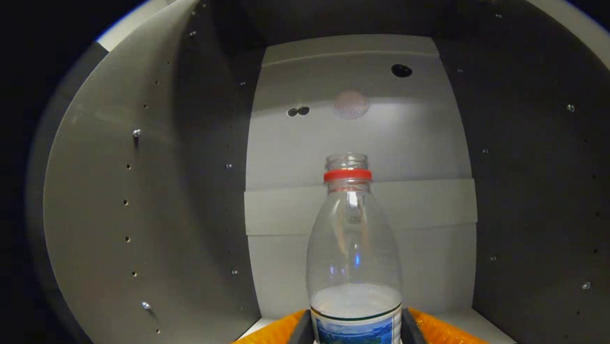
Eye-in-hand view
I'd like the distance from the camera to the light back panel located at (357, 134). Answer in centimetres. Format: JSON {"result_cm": 33}
